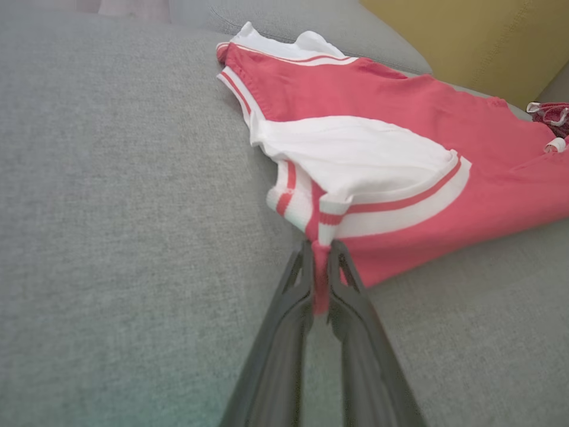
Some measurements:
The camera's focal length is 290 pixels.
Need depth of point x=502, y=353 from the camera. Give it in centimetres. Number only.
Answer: 13.5
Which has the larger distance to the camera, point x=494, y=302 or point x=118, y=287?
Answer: point x=494, y=302
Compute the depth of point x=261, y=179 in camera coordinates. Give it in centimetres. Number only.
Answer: 16.3
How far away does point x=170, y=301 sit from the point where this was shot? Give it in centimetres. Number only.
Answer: 11.2
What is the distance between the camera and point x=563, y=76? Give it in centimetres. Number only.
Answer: 68.3
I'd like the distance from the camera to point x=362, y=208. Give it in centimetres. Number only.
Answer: 11.2
